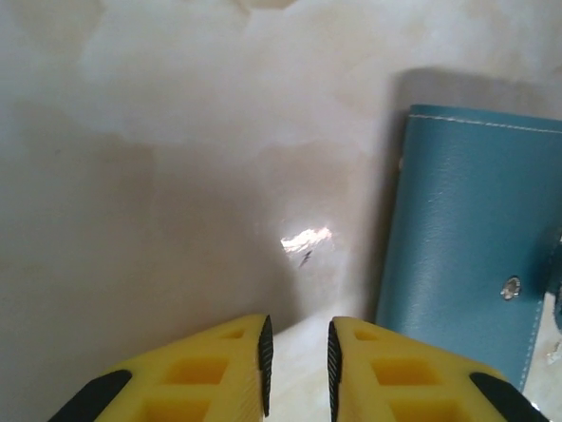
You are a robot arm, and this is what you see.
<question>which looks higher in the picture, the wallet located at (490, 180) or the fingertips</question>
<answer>the wallet located at (490, 180)</answer>
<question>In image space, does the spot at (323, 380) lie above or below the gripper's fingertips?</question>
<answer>below</answer>
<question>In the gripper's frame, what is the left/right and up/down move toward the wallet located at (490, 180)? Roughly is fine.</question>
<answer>right 5 cm / up 3 cm</answer>
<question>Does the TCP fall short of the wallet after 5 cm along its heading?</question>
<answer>nope</answer>
